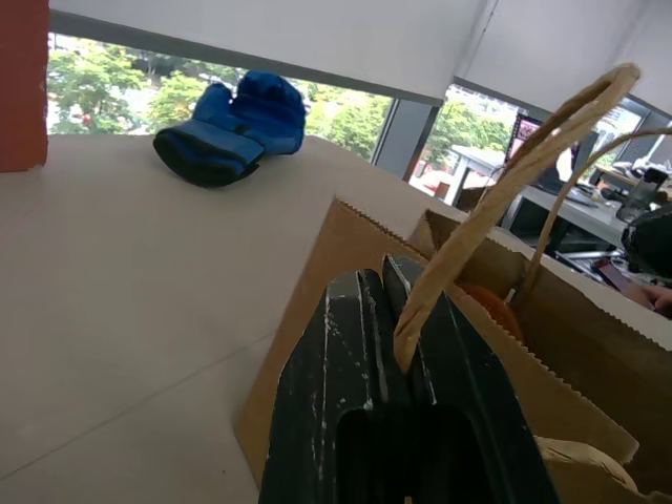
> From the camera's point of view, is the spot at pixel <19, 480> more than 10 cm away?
yes
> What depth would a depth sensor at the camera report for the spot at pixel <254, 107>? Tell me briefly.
Around 63.5 cm.
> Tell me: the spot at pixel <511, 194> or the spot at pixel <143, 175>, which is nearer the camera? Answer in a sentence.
It's the spot at pixel <511, 194>.
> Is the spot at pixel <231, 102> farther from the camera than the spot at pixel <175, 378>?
yes
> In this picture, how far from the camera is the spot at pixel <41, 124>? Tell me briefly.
38.3 cm or so.
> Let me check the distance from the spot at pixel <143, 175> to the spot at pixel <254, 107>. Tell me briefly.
Best guess: 24.0 cm.
